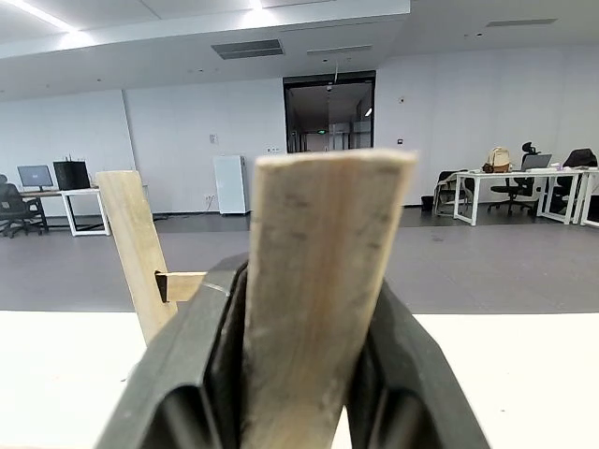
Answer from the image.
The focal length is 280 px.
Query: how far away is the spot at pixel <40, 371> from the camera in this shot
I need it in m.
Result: Around 0.314 m.
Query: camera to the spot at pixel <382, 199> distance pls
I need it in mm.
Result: 55 mm from the camera.
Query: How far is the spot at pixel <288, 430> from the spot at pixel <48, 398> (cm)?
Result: About 34.3 cm.
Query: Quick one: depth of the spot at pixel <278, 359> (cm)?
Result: The spot at pixel <278, 359> sits about 6.3 cm away.
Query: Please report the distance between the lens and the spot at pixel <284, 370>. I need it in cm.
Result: Roughly 6.4 cm.
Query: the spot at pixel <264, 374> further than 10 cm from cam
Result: No.
